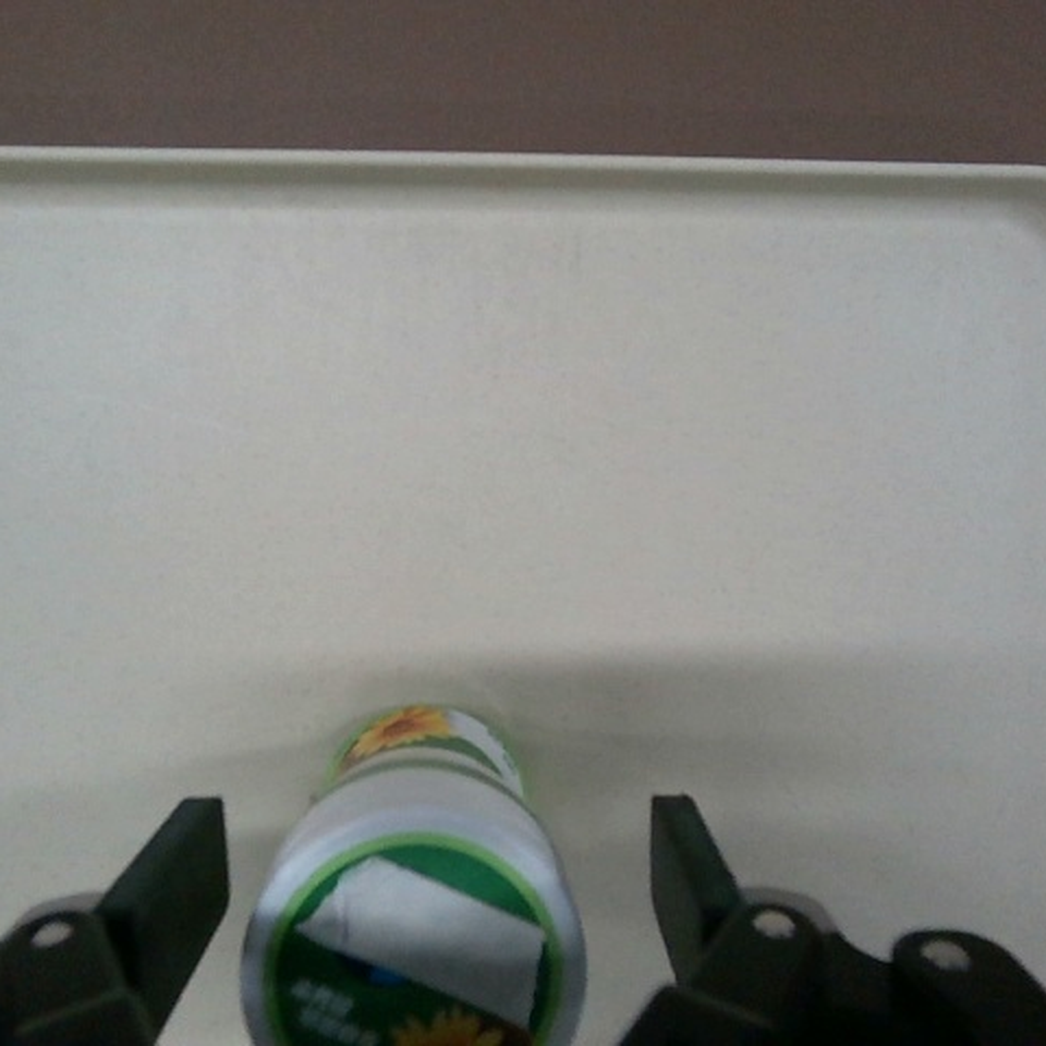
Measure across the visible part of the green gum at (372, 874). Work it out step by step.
Real span: about 4.7 cm
Endpoints: (269, 874), (563, 874)
Span in the image = 563 - 269 = 294 px
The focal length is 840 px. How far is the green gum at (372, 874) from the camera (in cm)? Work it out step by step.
Distance from the camera = focal length * real span / span in the image = 840 * 4.7 / 294 = 13.4 cm
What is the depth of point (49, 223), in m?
0.21
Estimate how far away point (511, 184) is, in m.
0.22
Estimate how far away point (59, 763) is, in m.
0.21
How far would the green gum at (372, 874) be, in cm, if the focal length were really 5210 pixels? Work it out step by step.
Distance from the camera = focal length * real span / span in the image = 5210 * 4.7 / 294 = 83.3 cm
